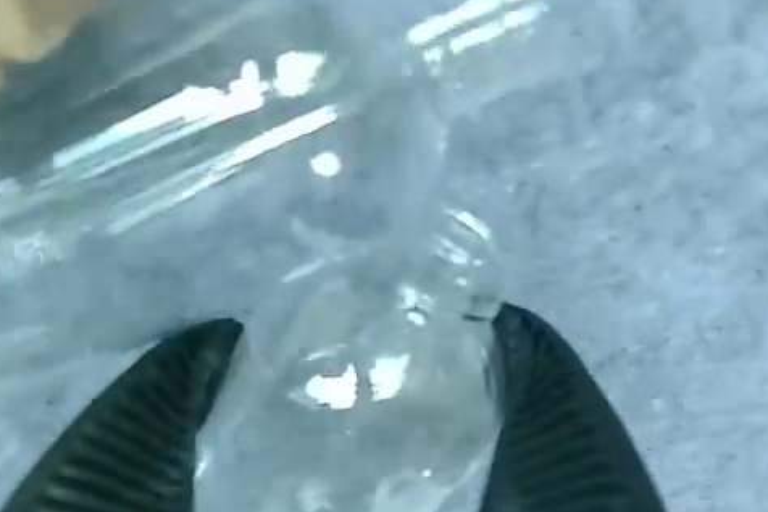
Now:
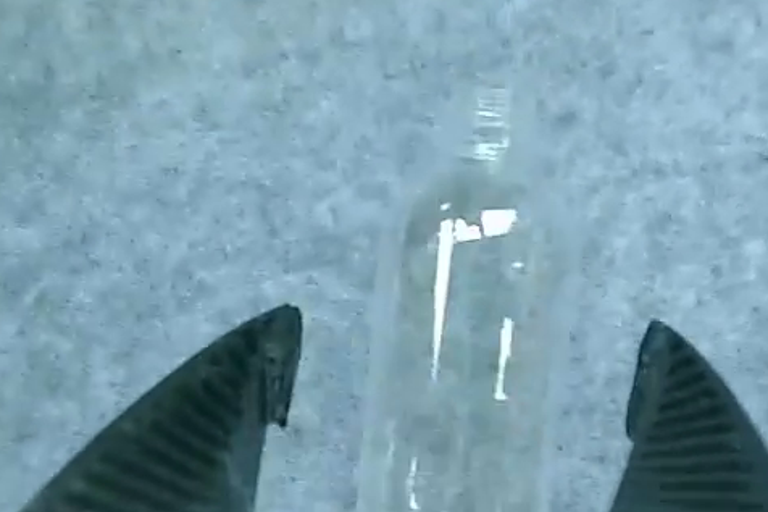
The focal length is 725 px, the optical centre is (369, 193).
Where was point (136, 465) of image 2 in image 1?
on the gripper
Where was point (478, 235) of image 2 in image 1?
out of view
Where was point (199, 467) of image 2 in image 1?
on the gripper
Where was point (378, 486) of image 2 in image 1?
out of view
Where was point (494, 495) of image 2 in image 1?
out of view
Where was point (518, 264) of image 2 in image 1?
out of view
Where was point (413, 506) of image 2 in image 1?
out of view
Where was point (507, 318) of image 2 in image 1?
out of view
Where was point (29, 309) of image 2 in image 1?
out of view
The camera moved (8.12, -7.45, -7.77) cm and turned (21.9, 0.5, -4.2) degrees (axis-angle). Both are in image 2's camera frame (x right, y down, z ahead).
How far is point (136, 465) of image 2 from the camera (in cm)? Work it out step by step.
Same point in image 1: it moves with the camera, so can't triangulate
Depth by eye: about 8.8 cm
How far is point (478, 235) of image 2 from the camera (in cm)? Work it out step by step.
Same point in image 1: out of view, so can't triangulate
Depth by eye: about 17.4 cm
